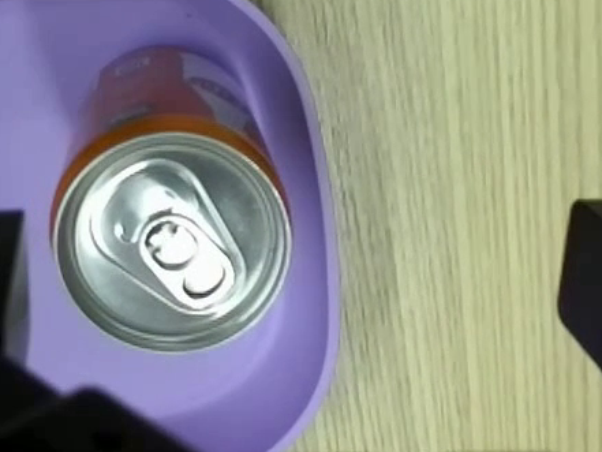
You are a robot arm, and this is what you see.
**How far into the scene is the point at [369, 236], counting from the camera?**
0.353 metres

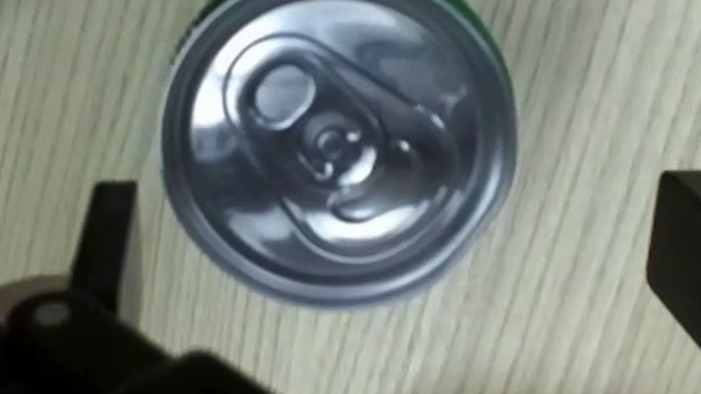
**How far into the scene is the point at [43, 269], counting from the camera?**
0.265 metres

